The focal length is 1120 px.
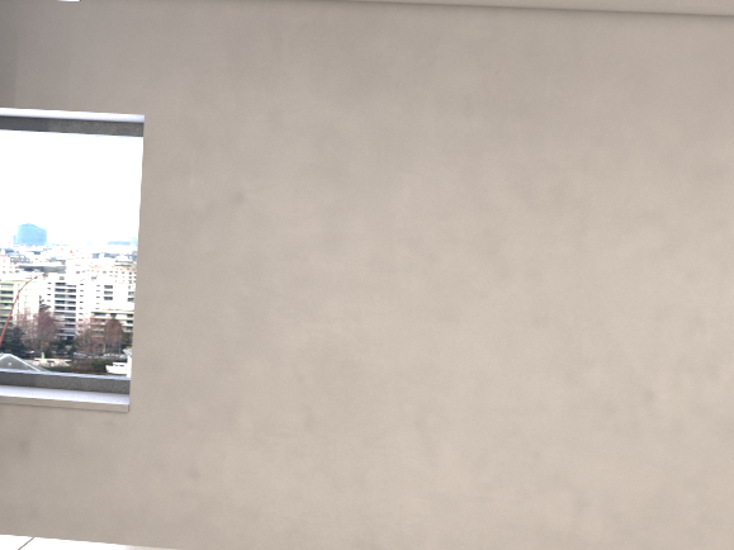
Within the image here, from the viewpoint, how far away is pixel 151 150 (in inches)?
214

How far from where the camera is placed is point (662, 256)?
5395 millimetres

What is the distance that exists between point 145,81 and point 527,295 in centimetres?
211

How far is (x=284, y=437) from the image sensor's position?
5.45 metres

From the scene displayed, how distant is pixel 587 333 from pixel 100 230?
255 cm

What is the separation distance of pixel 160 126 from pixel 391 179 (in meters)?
1.15

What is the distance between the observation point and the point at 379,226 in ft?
17.8

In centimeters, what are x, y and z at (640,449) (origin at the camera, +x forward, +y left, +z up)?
(542, -129, -83)

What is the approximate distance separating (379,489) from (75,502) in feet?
4.95

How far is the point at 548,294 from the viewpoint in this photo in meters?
5.41

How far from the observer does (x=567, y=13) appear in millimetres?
5386

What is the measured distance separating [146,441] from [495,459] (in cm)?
170

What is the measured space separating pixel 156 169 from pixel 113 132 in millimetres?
530

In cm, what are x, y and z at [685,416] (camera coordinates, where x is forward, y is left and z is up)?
(541, -150, -67)

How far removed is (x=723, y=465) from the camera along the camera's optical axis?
541cm

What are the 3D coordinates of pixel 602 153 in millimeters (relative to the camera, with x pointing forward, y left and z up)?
(5394, -1104, 568)

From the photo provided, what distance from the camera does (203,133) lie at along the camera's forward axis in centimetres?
543

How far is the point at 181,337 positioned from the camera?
5.45 m
